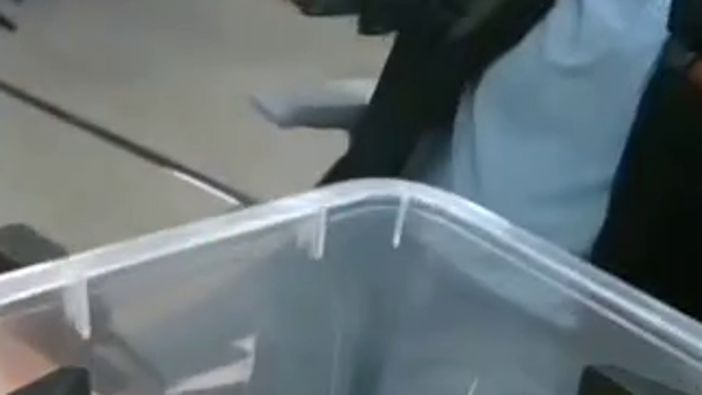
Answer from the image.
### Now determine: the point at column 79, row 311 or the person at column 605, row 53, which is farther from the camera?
The person at column 605, row 53.

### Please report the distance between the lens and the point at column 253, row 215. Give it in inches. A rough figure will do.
9 inches.

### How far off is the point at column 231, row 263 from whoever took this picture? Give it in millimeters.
219 millimeters.

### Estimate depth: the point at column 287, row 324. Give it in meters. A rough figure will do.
0.25 meters.

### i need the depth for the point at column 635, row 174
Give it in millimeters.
606 millimeters.

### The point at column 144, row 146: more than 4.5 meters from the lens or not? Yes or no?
No.

